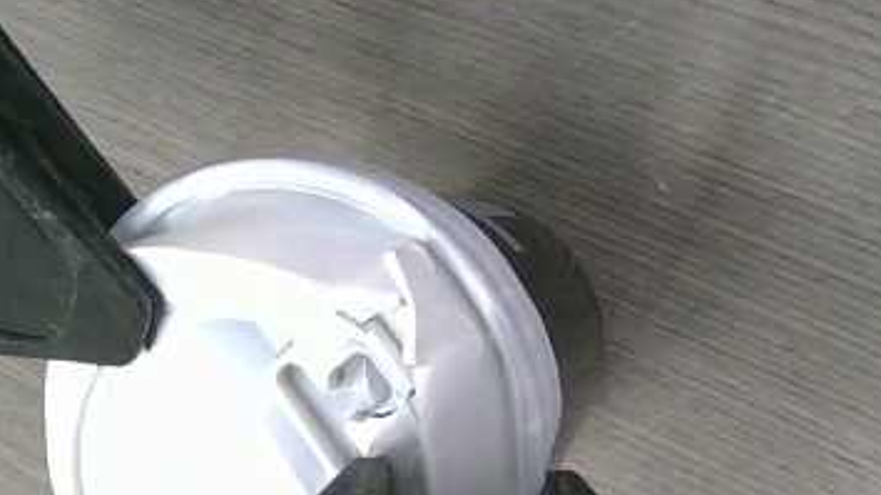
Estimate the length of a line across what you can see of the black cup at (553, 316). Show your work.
Real size ≈ 4.9 cm
Opposite edges: (506, 207), (591, 403)
Apparent size = √((591 − 506)² + (403 − 207)²) = 214 px
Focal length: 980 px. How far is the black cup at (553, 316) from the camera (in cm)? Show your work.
Distance = focal length × real size / apparent size = 980 × 4.9 / 214 = 22.4 cm
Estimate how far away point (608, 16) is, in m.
0.206
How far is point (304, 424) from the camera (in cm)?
14.3
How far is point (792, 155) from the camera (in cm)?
20.0
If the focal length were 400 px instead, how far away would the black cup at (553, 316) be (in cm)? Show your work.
Distance = focal length × real size / apparent size = 400 × 4.9 / 214 = 9.2 cm
